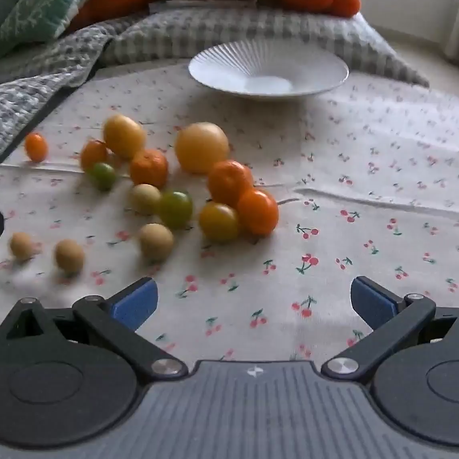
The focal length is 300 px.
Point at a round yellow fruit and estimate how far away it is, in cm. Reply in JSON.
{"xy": [201, 144], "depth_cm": 26.4}
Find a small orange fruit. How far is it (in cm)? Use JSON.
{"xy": [148, 166], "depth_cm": 25.3}
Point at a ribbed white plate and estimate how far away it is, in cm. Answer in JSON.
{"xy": [257, 68], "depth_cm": 41.9}
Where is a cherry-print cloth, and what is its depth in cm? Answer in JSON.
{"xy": [404, 186], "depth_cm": 28.1}
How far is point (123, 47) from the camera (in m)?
0.463
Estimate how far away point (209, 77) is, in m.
0.364
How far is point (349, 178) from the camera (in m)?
0.284
